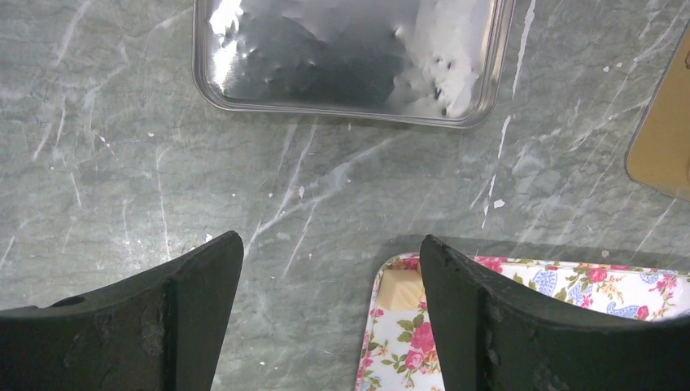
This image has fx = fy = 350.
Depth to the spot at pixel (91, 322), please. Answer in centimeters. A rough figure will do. 6 centimeters
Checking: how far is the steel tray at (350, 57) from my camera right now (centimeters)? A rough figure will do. 22 centimeters
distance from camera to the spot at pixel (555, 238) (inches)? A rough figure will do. 11 inches
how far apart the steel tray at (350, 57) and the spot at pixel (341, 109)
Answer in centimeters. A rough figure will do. 3 centimeters
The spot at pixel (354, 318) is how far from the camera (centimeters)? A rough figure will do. 26 centimeters
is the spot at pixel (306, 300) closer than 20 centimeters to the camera no
